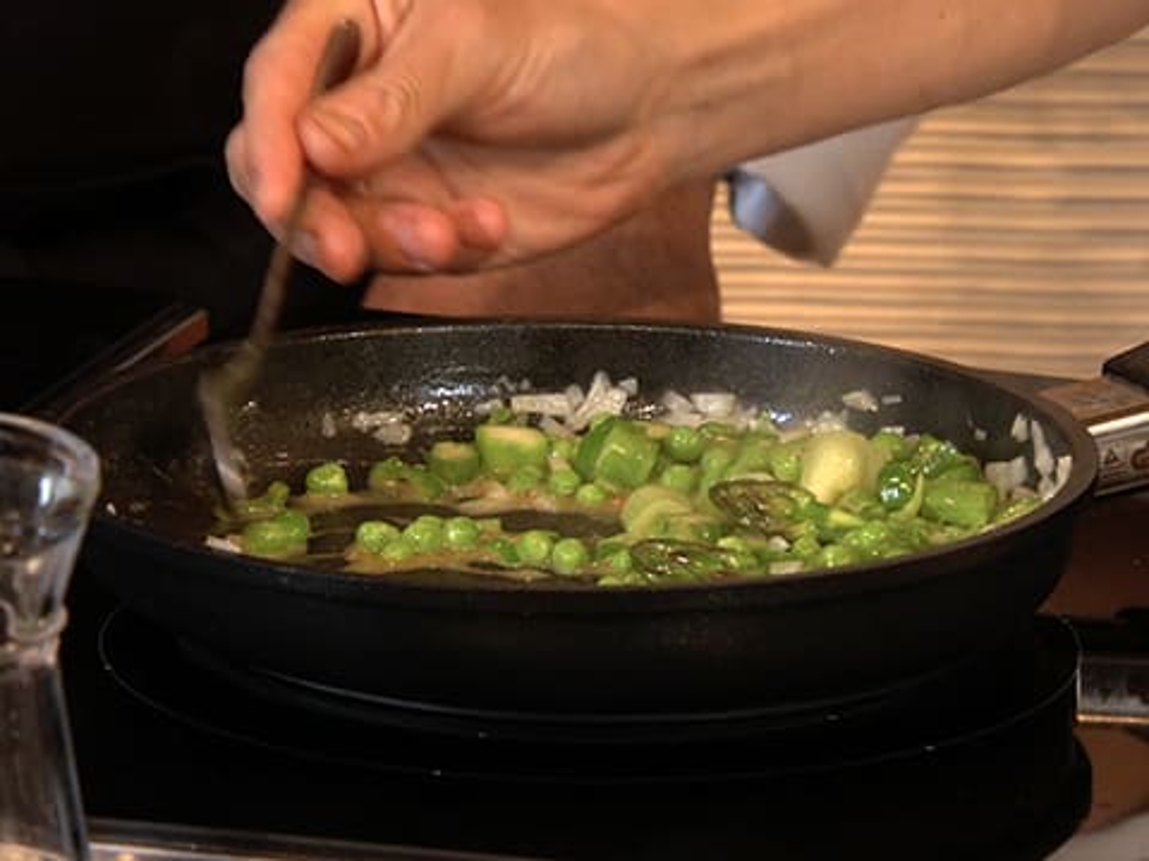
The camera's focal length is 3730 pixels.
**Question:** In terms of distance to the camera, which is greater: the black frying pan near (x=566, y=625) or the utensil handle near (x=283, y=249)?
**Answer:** The utensil handle

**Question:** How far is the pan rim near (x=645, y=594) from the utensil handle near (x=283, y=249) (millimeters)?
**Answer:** 219 millimeters

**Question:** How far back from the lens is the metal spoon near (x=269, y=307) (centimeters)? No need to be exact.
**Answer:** 110 centimeters

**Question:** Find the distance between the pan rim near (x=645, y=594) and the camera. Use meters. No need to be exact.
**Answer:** 0.93 meters

